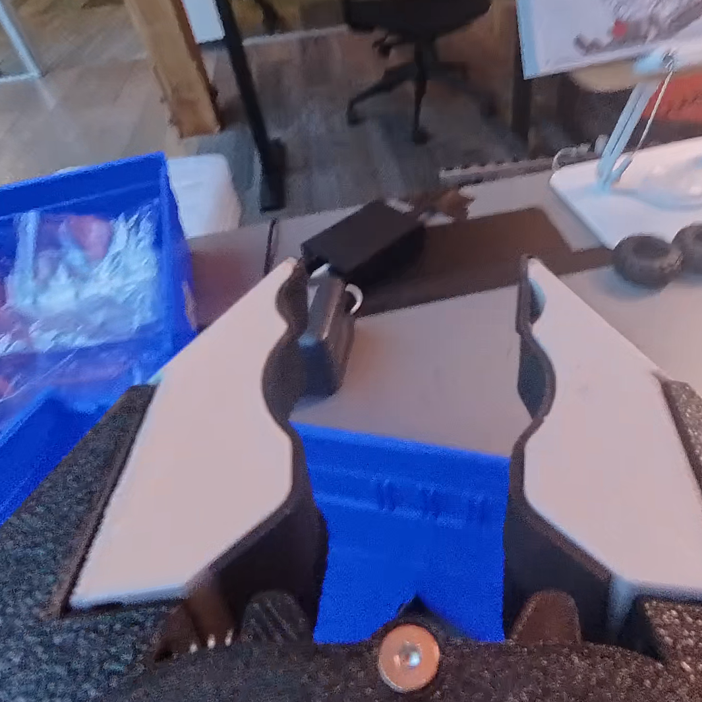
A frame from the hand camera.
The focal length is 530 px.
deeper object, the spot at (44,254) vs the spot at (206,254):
The spot at (206,254)
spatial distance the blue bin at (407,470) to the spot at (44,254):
38.4 centimeters
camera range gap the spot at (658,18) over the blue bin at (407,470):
9.2 centimeters
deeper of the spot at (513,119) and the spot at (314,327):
The spot at (513,119)
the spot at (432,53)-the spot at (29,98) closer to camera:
The spot at (432,53)
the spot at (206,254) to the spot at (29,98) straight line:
337.8 centimeters
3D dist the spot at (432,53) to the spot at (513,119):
44.5 centimeters
